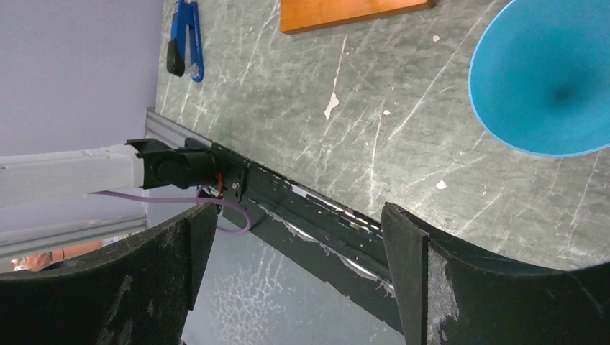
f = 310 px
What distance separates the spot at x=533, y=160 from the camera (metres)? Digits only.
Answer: 0.29
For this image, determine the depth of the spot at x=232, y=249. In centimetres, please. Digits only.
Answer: 59
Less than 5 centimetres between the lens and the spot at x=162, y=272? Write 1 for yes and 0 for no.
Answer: 0
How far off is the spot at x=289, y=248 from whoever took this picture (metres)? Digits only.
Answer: 0.49
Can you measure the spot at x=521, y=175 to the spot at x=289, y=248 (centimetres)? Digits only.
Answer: 33
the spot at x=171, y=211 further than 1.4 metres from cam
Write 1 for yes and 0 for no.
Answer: 0
